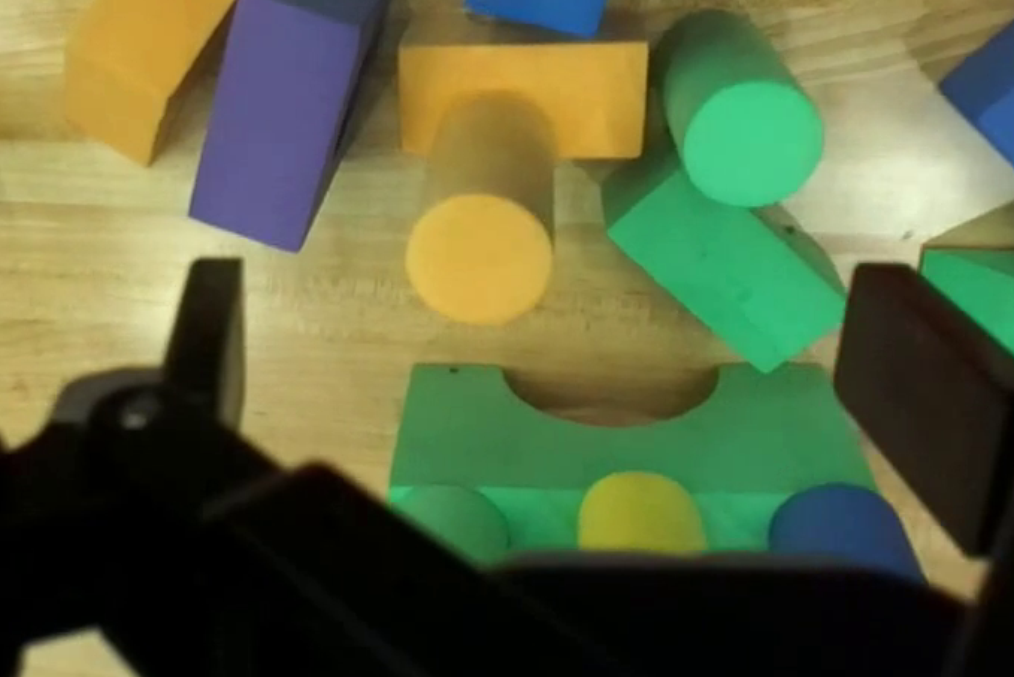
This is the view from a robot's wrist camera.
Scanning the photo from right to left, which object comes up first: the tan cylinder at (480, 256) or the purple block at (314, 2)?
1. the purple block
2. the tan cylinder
2
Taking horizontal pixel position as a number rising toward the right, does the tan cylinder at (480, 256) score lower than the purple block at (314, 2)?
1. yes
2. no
2
